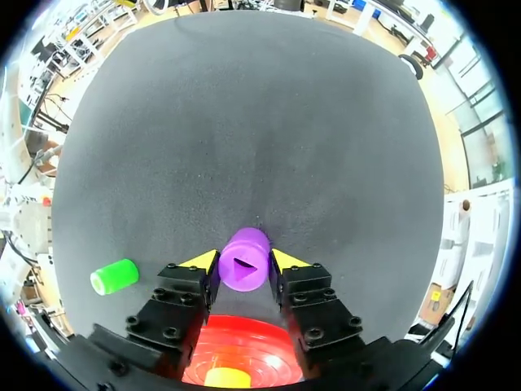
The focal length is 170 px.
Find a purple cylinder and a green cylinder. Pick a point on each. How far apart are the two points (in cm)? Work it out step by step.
Purple cylinder: at (242, 259), depth ~ 8.2 cm
Green cylinder: at (115, 276), depth ~ 10.6 cm
Difference in the image plane ~ 12.8 cm
Depth difference = 10.6 - 8.2 = 2.4 cm
Straight-line distance = sqrt(difference in the image plane**2 + depth difference**2) = sqrt(12.8**2 + 2.4**2) = 13.0 cm
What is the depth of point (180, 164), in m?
0.150
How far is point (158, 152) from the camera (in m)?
0.153
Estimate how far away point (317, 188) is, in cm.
14.1
